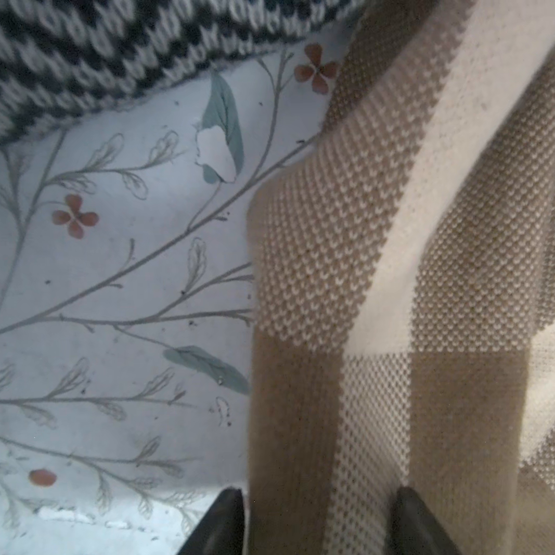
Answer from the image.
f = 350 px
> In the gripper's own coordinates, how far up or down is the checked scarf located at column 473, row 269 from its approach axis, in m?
Up 0.054 m
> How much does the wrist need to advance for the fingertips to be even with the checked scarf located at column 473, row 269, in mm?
Approx. 28 mm
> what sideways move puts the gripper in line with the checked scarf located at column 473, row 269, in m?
Right 0.040 m
